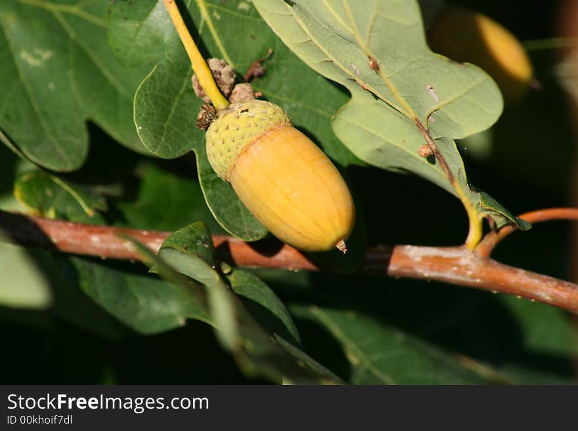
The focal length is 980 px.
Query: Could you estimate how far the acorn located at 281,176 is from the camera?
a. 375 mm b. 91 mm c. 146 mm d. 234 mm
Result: c.
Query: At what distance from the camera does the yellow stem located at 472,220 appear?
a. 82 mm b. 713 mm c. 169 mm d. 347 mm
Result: c.
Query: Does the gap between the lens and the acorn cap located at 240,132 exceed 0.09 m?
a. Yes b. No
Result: a.
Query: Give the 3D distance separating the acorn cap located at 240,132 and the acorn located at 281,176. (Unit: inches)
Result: 0.4 in.
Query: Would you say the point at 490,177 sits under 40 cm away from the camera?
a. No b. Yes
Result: b.
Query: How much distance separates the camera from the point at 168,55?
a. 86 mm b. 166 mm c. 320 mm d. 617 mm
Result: b.
